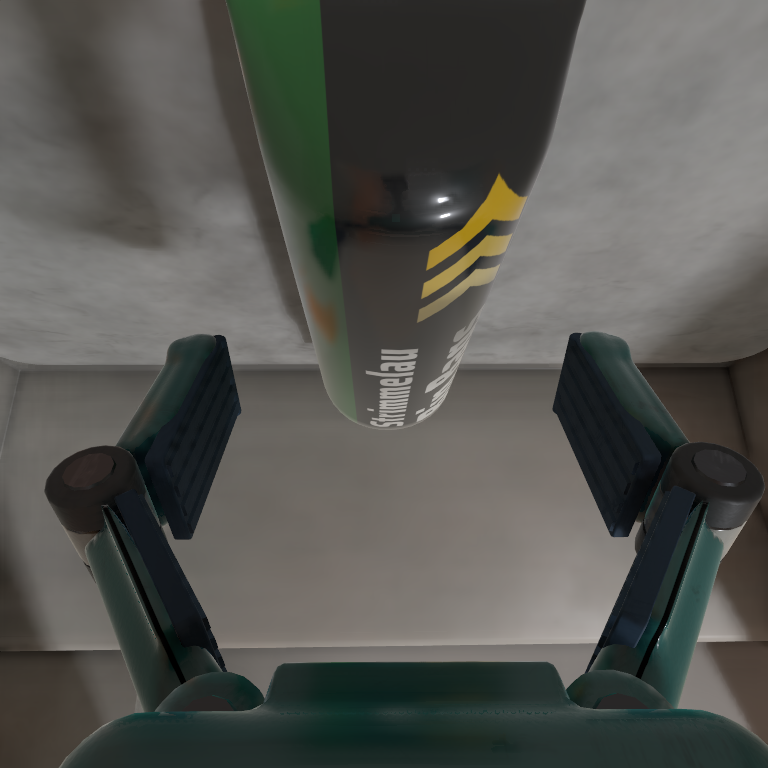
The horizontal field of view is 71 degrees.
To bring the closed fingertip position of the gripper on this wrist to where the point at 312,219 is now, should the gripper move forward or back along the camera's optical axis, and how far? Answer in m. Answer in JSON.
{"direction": "back", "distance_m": 0.051}

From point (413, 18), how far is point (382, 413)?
0.117m

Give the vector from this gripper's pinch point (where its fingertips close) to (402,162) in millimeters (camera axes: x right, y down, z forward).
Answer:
(-1, -31, -60)

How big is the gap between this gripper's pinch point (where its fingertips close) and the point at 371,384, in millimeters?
13

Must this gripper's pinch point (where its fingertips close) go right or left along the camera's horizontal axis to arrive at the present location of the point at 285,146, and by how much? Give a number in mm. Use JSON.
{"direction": "left", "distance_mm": 18}

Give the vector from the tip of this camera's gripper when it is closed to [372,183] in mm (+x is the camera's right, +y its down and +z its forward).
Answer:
(-5, -29, -59)

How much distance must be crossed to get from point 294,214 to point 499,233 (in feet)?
0.114

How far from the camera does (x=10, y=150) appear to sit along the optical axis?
135 millimetres

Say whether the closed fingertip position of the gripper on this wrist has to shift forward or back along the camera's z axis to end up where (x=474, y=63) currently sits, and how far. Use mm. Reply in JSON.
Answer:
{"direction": "back", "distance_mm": 61}

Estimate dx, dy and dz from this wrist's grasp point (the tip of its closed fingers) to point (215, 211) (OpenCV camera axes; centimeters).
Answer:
(-5.3, -5.1, 2.2)

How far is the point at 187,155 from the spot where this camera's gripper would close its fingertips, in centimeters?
7.9

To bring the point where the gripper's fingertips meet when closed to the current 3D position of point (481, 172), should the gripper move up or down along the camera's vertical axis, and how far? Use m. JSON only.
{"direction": "up", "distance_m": 0.031}

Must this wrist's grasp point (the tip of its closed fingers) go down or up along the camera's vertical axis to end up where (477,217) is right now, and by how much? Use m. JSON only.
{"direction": "up", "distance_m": 0.025}

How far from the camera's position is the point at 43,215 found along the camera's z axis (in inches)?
6.26

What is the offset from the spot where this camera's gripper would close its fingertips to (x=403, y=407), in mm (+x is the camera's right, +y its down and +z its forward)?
(3, 8, 32)

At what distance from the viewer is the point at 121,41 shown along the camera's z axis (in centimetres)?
10.7

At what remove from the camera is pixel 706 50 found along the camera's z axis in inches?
4.35

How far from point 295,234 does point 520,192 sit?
3.9cm

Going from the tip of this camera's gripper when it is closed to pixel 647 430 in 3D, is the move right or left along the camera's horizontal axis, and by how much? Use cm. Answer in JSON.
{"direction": "right", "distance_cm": 4.8}

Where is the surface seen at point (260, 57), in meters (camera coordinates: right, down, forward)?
(-0.018, -0.046, 0.076)
